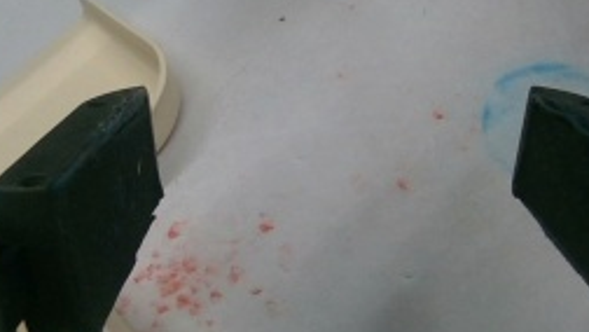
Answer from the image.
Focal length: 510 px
Depth estimate for the point at <552, 115>, please. (in m)
=> Approximately 0.094 m
Please give distance of the point at <10, 237> from the point at <428, 22>. (in m)
=> Approximately 0.166 m
In this picture, how far from the camera is the point at <428, 22>, in m?
=> Approximately 0.195 m
Give an estimate of the distance between the point at <17, 38> and the point at <552, 115>. (in m)
=> Approximately 0.258 m
How much farther off is the point at <335, 10> than the point at <10, 237>, in m?
=> Approximately 0.138 m
How far is the point at <17, 38> from where the picture was taken, in m?
=> Approximately 0.260 m
